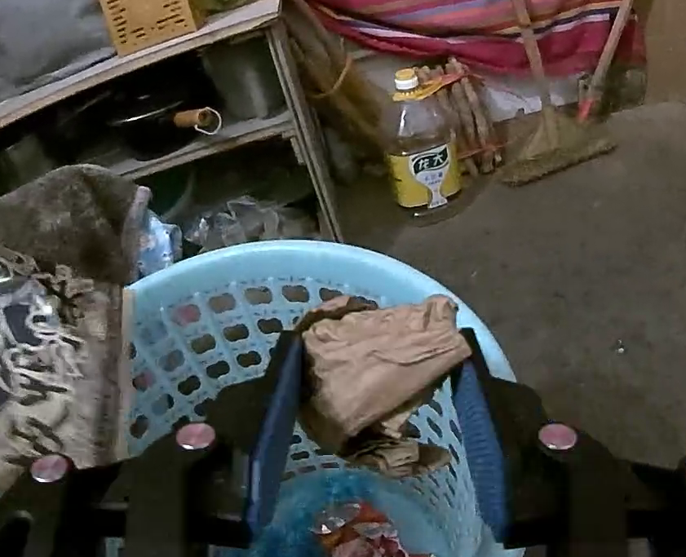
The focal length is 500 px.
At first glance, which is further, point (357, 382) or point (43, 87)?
point (43, 87)

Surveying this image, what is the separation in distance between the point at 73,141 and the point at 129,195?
0.562m

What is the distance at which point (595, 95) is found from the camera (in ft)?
3.882

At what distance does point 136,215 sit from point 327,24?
0.770 m

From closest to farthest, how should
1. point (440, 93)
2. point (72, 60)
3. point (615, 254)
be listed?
point (72, 60) < point (615, 254) < point (440, 93)

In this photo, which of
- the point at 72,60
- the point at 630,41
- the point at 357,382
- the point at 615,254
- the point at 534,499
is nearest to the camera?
the point at 534,499

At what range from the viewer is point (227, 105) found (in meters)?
0.864

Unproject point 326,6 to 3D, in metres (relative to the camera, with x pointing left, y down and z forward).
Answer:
(0.045, -0.624, 1.040)

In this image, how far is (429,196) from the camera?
106.9cm

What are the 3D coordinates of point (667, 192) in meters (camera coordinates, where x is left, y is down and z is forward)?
(-0.748, -0.179, 0.975)

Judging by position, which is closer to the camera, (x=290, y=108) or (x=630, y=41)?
(x=290, y=108)

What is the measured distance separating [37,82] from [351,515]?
92.6 cm

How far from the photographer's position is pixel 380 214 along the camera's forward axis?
1.166 m

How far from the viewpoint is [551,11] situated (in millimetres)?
1082

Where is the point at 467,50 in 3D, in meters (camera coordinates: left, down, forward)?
(-0.309, -0.564, 1.131)

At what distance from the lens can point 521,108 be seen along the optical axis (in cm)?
123.0

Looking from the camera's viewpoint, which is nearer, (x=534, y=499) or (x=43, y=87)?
(x=534, y=499)

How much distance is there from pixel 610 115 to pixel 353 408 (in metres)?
1.473

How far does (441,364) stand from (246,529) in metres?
0.058

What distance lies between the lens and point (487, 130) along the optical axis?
1183 millimetres

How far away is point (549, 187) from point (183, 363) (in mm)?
1009

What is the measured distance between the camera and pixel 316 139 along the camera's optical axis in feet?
2.804

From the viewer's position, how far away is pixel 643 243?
2.920 feet
